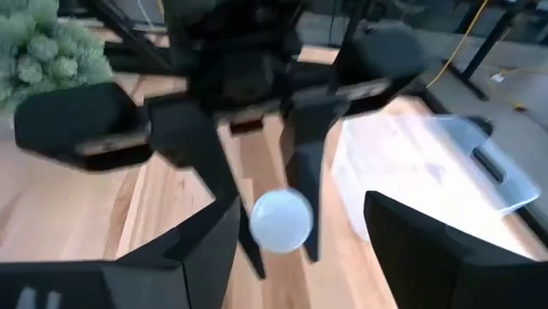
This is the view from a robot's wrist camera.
Q1. The white cap: left or right of the hand?
A1. left

Q2. If the hand keeps moving straight where it points, how far until the fingertips are level with the white cap? In cm, please. Leave out the unit.
A2. 0.8

Q3. Going by the picture from the wrist, should the gripper shift up or shift down to point at the white cap?
A3. down

